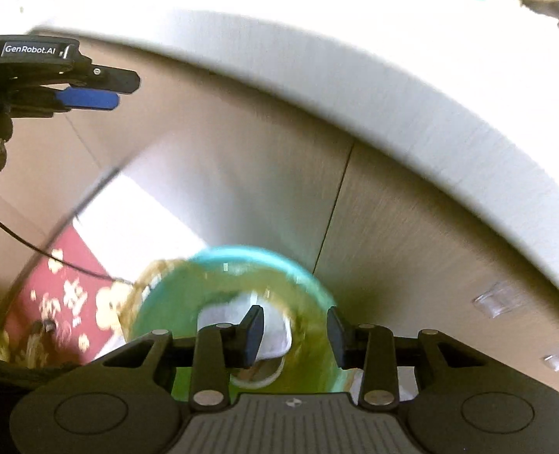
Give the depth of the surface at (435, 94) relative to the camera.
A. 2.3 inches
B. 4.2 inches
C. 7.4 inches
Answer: B.
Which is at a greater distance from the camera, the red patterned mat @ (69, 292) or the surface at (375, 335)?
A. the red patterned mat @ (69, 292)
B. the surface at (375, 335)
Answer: A.
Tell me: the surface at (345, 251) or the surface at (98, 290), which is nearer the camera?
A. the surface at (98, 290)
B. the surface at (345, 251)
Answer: B.
